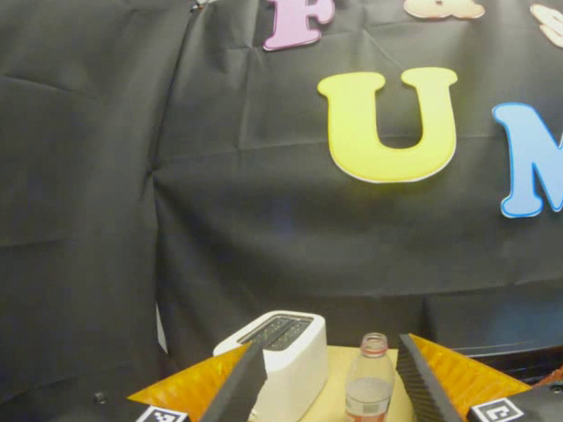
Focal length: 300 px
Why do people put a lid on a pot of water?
To make it boil faster
Less than 6.8 inches between the lens and the spot at pixel <531, 320>?
no
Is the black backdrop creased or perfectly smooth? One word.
Creased
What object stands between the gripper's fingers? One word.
Bottle
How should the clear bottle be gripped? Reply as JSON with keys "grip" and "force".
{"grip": "around the sides of the body", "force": "gentle"}
